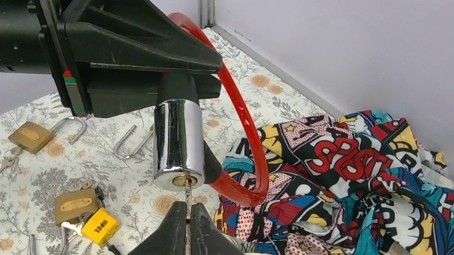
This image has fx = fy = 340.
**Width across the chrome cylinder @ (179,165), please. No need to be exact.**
around 1 inch

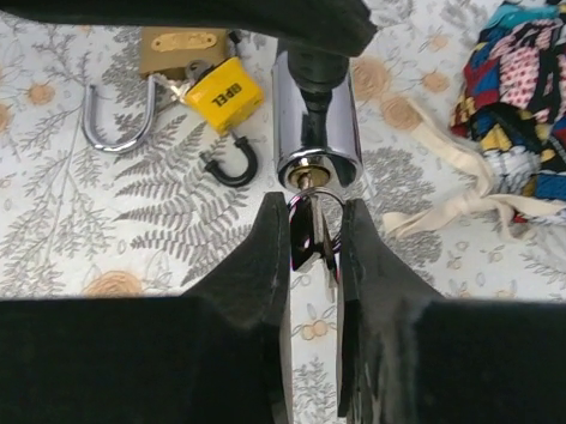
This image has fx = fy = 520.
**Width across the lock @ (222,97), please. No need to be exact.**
around 2 inches

